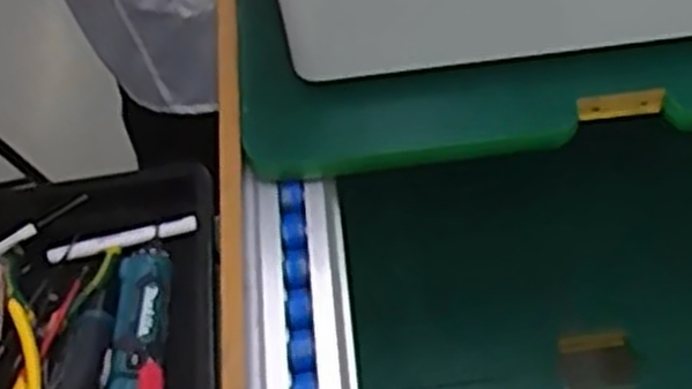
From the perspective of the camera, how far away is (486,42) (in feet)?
2.641

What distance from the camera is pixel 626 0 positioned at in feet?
2.497

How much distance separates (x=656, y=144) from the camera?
110.0 centimetres

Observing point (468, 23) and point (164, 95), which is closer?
point (468, 23)

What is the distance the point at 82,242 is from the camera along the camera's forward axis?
892mm

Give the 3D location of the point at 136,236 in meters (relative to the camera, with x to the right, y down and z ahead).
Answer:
(-0.200, 0.040, 0.892)

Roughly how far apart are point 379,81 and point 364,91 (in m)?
0.017

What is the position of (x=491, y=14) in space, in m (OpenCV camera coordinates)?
(0.127, -0.157, 0.778)

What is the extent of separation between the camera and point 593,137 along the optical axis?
1.090 meters

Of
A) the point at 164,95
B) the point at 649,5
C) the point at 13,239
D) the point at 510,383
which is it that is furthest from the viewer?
the point at 164,95

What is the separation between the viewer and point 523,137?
815mm

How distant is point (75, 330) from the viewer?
80.6 cm

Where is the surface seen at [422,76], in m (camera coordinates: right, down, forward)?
(0.070, -0.108, 0.827)

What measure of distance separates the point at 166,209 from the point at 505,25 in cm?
36.4

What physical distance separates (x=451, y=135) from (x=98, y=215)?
0.342 meters

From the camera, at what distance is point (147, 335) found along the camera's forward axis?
31.56 inches

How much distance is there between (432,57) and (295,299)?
0.818 ft

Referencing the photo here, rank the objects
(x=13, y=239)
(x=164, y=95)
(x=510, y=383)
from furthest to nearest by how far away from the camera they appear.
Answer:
(x=164, y=95), (x=510, y=383), (x=13, y=239)

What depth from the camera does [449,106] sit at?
0.814 meters

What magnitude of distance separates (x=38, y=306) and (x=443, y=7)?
457 mm

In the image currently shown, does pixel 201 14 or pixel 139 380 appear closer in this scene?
pixel 139 380

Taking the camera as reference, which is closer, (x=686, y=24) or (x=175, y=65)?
(x=686, y=24)

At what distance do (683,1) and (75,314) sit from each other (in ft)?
1.980
